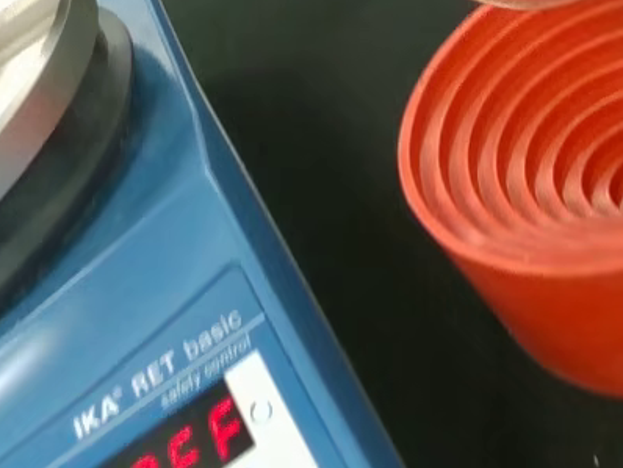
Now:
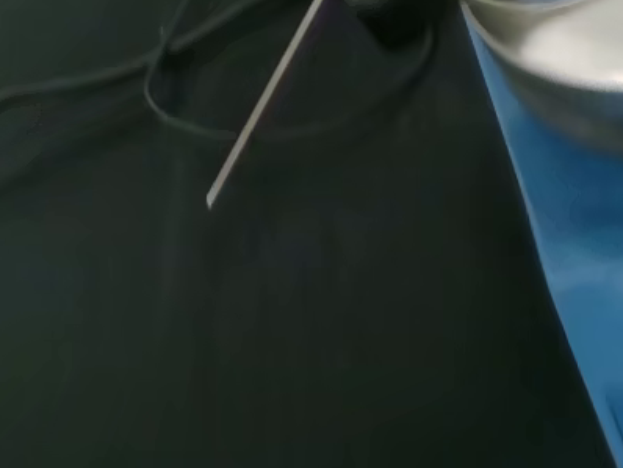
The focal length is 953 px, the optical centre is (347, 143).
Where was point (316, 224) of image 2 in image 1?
out of view
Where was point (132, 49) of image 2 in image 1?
out of view
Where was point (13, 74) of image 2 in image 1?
out of view
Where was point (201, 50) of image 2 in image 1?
out of view
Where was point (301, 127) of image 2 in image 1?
out of view
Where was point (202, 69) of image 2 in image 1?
out of view
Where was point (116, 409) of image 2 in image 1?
out of view
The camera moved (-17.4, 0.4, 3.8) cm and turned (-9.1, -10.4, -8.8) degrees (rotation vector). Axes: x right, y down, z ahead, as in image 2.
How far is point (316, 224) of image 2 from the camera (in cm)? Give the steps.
In image 1: out of view, so can't triangulate
Estimated depth ≈ 38.4 cm
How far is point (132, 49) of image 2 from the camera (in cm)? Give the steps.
In image 1: out of view, so can't triangulate
Estimated depth ≈ 55.8 cm
